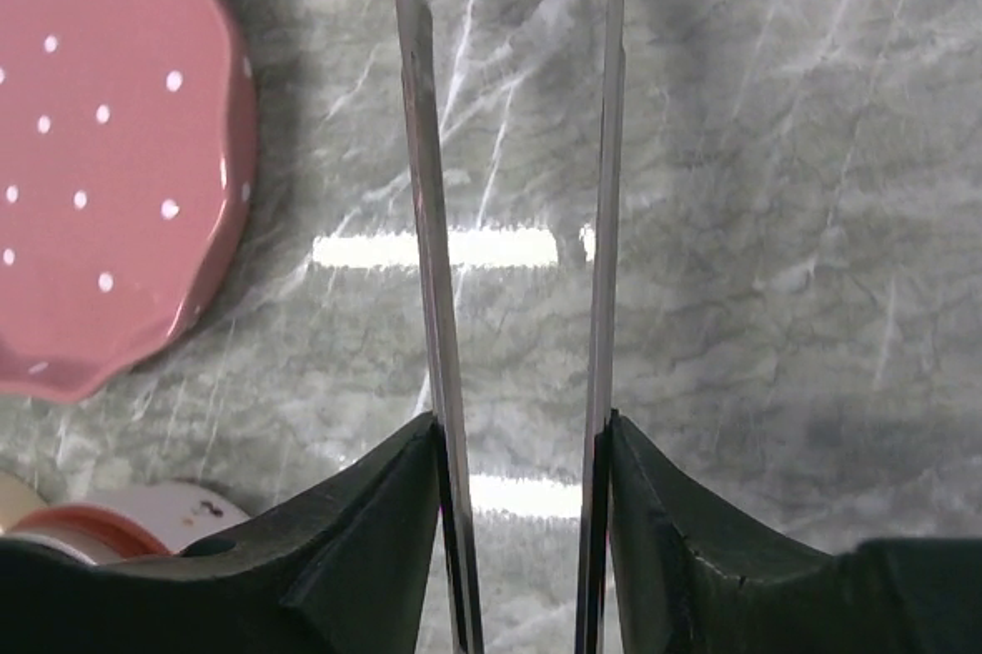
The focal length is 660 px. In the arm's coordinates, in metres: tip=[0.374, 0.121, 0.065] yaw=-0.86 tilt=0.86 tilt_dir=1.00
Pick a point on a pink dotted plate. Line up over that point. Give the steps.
Pink dotted plate: at (127, 94)
Where the gripper would land: (586, 396)
Error right in the image ≈ -0.165 m
Error up in the image ≈ 0.104 m
Image right, in the arm's axes = (cos(yaw), sin(yaw)) = (cos(-0.86), sin(-0.86)) = (0.652, -0.758)
Image up, in the arm's axes = (-sin(yaw), cos(yaw)) = (0.758, 0.652)
Move = error right · image right + error up · image up = -0.165 · (0.652, -0.758) + 0.104 · (0.758, 0.652) = (-0.029, 0.193) m
Target = tip + move = (0.374, 0.121) + (-0.029, 0.193) = (0.345, 0.314) m
Distance to move = √((-0.029)² + 0.193²) = 0.195 m
Lined up to begin with (within 0.02 m)? 0.195 ≥ 0.02, so no
